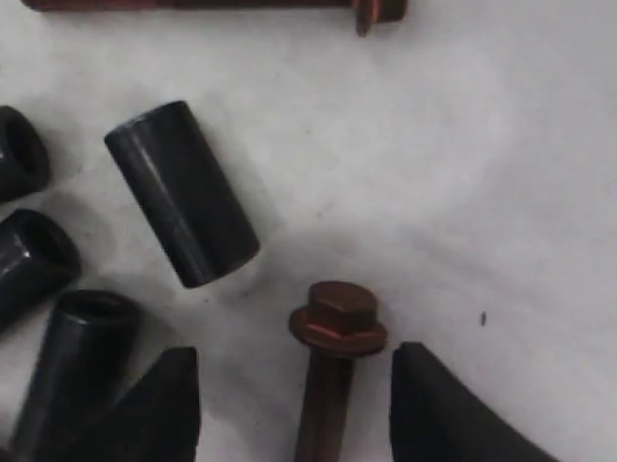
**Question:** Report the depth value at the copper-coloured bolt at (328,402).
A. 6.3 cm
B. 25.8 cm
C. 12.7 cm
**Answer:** C. 12.7 cm

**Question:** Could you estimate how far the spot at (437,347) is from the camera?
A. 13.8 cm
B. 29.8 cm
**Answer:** A. 13.8 cm

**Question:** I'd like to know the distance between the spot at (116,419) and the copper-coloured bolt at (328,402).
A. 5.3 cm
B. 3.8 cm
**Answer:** A. 5.3 cm

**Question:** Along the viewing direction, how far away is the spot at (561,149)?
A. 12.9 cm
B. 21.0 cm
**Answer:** A. 12.9 cm

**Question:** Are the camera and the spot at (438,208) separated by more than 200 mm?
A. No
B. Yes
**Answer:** A. No

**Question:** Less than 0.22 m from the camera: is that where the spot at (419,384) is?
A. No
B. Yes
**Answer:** B. Yes

